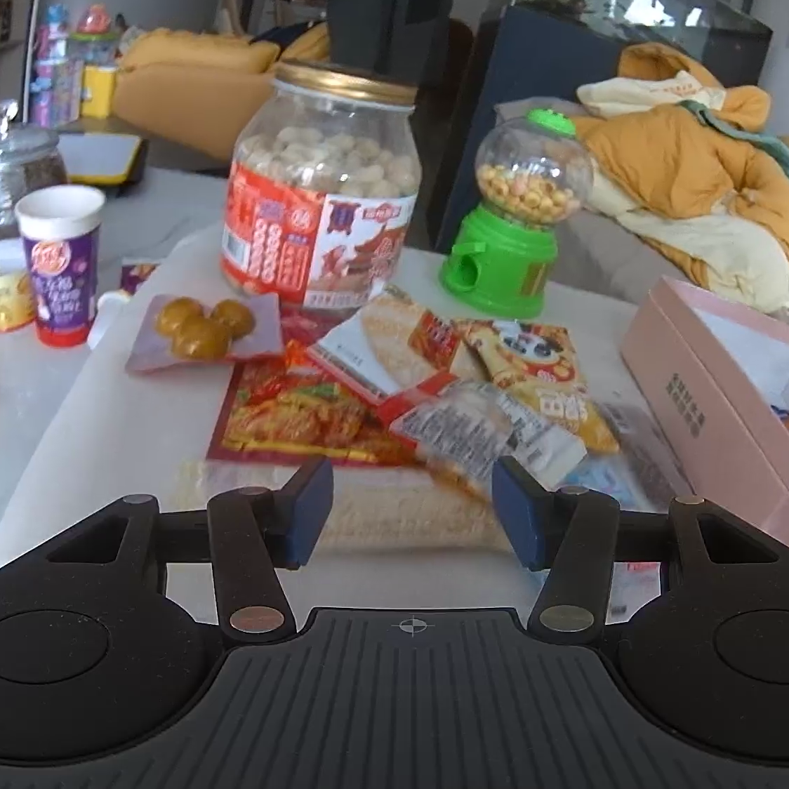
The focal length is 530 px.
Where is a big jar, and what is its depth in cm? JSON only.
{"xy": [326, 186], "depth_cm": 27.4}
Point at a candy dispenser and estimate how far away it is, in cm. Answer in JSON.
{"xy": [515, 221], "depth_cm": 36.1}
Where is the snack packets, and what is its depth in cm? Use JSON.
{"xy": [445, 382], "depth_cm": 23.4}
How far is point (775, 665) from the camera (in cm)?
4.3
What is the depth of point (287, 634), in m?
0.06
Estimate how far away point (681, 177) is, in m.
0.94
